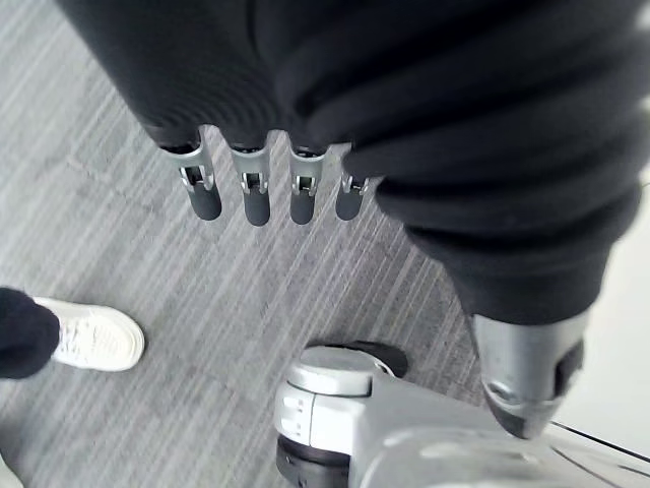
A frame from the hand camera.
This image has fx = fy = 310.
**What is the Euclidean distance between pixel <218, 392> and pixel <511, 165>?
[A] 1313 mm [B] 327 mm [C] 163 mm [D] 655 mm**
[D] 655 mm

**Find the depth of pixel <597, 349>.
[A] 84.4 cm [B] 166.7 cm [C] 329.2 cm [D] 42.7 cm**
[D] 42.7 cm

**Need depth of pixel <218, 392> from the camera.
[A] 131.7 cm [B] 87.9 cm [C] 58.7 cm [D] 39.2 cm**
[C] 58.7 cm

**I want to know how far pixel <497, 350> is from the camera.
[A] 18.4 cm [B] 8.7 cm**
[B] 8.7 cm

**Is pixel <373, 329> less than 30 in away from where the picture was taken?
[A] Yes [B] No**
[A] Yes

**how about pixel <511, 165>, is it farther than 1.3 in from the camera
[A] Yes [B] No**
[A] Yes

